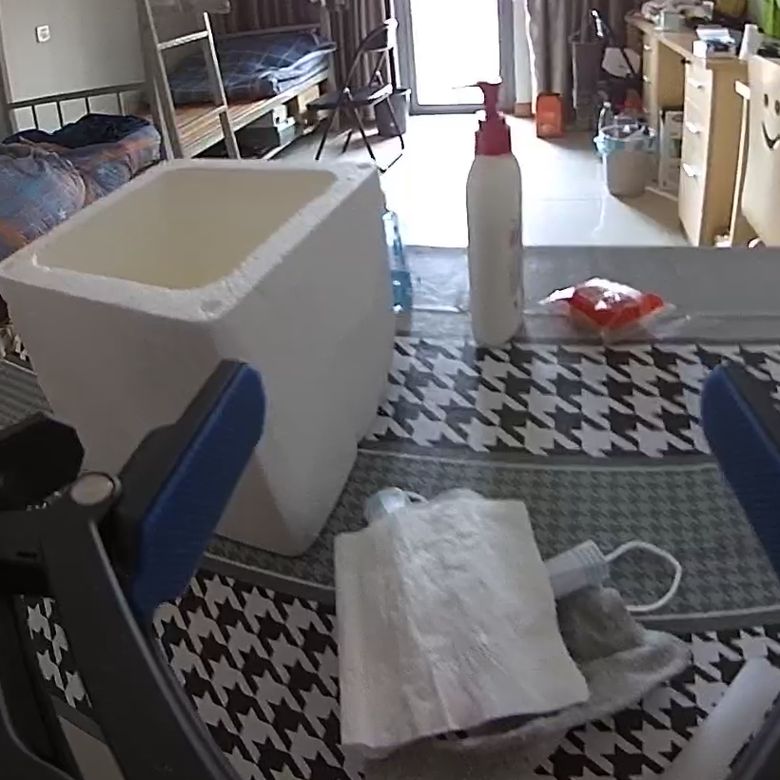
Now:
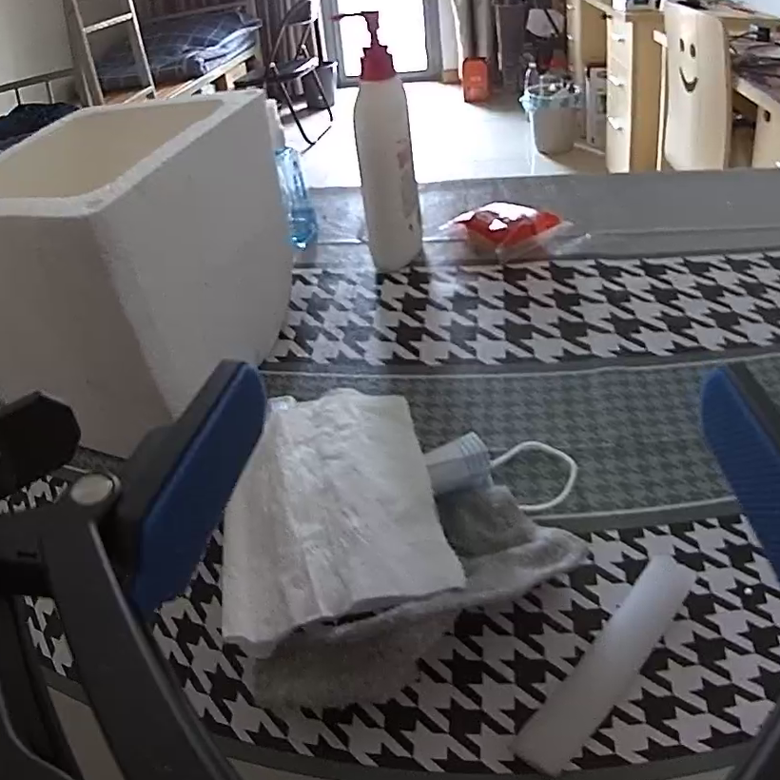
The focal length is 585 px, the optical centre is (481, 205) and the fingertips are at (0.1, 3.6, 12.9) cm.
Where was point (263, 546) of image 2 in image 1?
[381, 652]
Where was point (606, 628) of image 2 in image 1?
[702, 725]
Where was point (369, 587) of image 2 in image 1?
[501, 706]
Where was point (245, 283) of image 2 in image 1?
[350, 369]
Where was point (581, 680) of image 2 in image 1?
[677, 775]
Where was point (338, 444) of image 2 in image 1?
[461, 554]
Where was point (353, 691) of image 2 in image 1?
out of view
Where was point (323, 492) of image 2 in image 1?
[448, 604]
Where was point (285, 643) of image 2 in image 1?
[405, 748]
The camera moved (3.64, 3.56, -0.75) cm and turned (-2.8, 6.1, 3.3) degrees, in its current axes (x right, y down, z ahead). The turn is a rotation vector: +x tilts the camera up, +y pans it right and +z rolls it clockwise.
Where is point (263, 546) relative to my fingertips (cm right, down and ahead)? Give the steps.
In image 1: (381, 652)
Lens distortion: too large to triangulate
Estimated depth ≈ 18.2 cm
Right of the camera ≈ -8.3 cm
Down from the camera ≈ 12.9 cm
From the fingertips = (right, down, depth) - fingertips = (-8.3, 12.9, 18.2) - (0.1, 3.6, 12.9) = (-8.4, 9.3, 5.3) cm
Would closing now pinch that exact spot? no
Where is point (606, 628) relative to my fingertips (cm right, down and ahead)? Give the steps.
In image 1: (702, 725)
Lens distortion: too large to triangulate
Estimated depth ≈ 17.8 cm
Right of the camera ≈ 4.8 cm
Down from the camera ≈ 16.3 cm
From the fingertips = (right, down, depth) - fingertips = (4.8, 16.3, 17.8) - (0.1, 3.6, 12.9) = (4.7, 12.7, 4.9) cm
Would closing now pinch that exact spot? no
